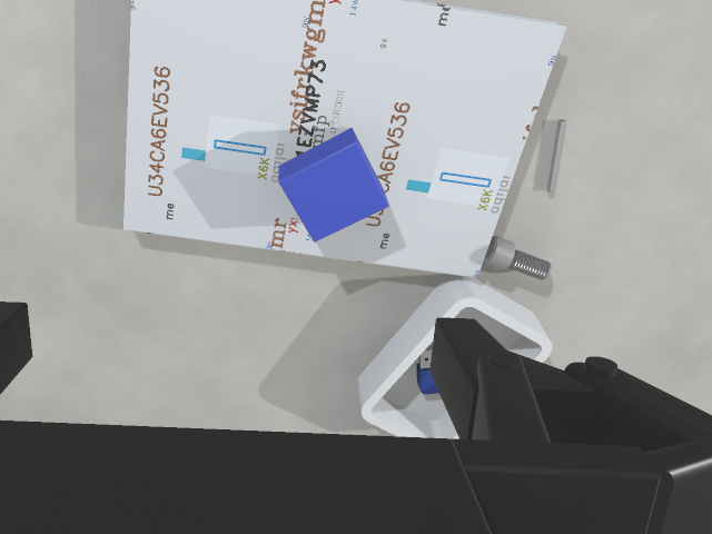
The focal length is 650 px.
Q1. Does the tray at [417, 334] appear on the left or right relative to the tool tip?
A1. Right, judging by the image.

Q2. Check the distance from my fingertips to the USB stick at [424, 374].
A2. That's about 24.7 centimetres.

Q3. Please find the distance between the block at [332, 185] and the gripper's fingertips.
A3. Looks like 16.0 centimetres.

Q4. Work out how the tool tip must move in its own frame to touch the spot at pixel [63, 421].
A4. Head 12.2 centimetres left, 15.7 centimetres down and 21.9 centimetres forward.

